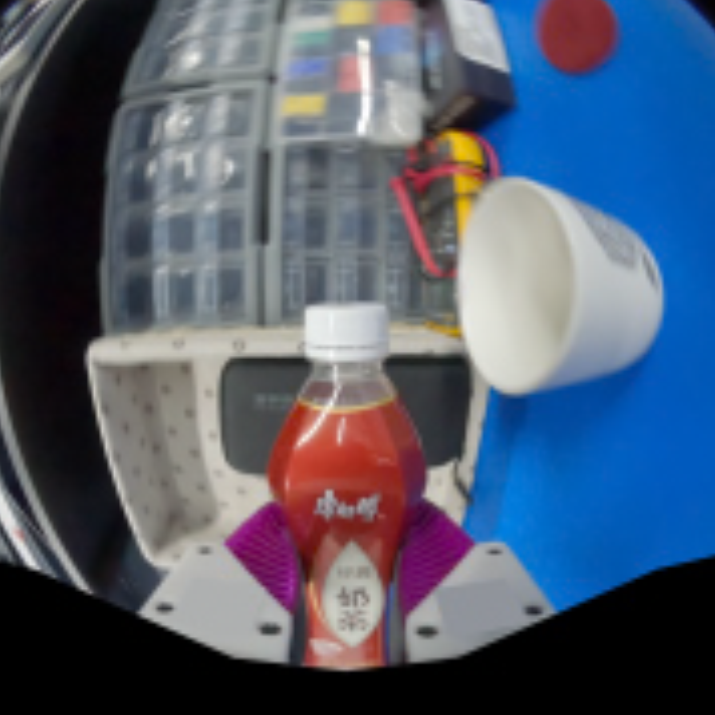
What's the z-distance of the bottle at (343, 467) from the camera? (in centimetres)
approx. 9.2 cm
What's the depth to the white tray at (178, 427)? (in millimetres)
approx. 334 mm
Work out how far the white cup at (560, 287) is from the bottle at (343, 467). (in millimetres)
approx. 149 mm
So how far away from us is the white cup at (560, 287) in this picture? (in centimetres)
approx. 16.3 cm
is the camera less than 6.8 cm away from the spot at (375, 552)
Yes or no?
no
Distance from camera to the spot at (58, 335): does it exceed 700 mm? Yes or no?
no
